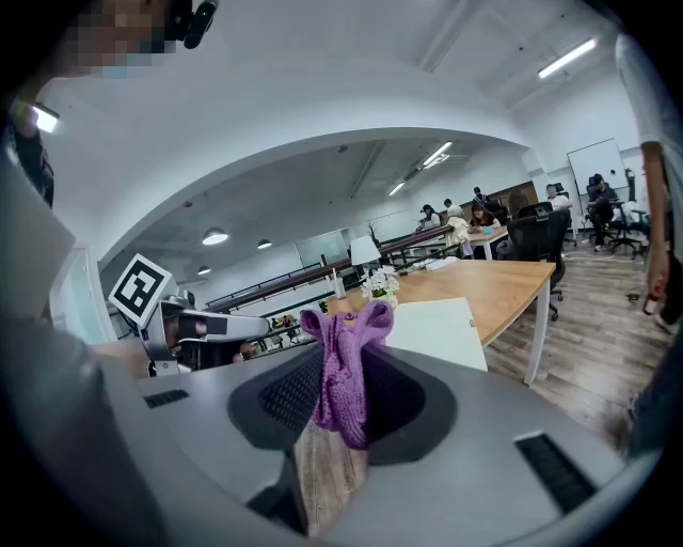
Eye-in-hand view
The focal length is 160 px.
Determine whether the surface at 364,345 is positioned farther from the camera than the surface at 413,362. Answer yes or no.

Yes

I'm wondering how far the surface at 491,321 is from the cloth at 347,368. Round it.

51 cm

How far off is the cloth at 347,368 from whoever took this picture? Round it.

10 cm

Kindly provide the distance between the surface at 391,214 and the surface at 413,362. Round it.

681 cm

I want to know how far the surface at 366,328 is from the camera. Round it.

11 cm

